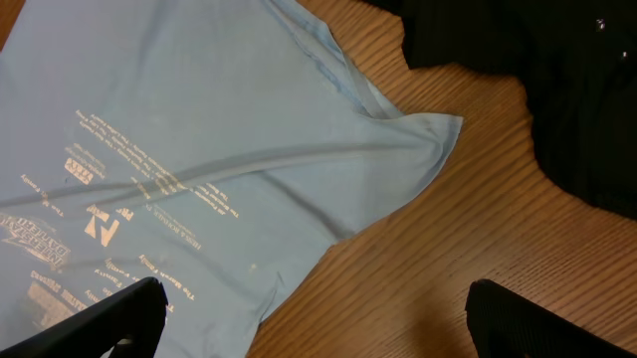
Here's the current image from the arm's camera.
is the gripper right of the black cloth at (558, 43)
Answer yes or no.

no

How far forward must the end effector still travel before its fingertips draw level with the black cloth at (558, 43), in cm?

21.5 centimeters

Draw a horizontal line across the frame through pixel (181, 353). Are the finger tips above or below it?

above

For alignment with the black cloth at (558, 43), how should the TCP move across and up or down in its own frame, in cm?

19.9 centimeters right, then 6.3 centimeters up

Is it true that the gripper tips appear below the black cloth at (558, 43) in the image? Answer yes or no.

yes

